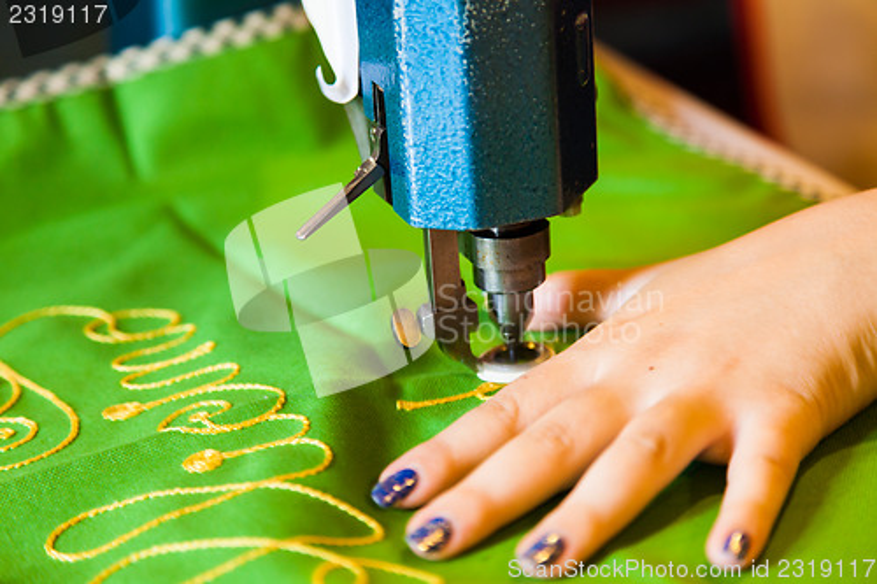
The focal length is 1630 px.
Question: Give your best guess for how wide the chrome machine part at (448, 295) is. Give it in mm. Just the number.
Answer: 14

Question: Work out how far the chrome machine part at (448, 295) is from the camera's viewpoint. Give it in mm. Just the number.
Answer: 469

